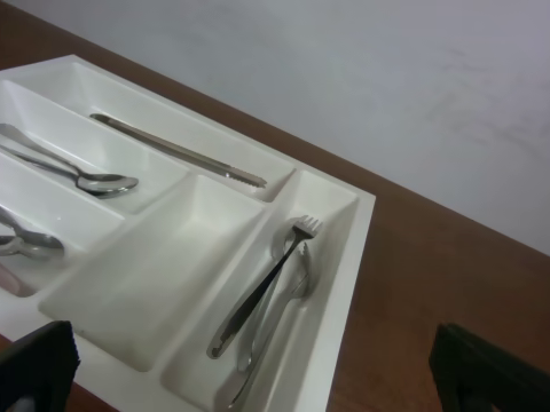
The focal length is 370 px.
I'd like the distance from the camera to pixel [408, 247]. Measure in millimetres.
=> 473 millimetres
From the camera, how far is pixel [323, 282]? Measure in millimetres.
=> 326 millimetres
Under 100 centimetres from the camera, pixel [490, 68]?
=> yes
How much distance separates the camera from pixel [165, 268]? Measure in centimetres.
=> 31.5 centimetres
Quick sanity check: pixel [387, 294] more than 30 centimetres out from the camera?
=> yes
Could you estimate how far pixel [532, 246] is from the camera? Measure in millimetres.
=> 590 millimetres
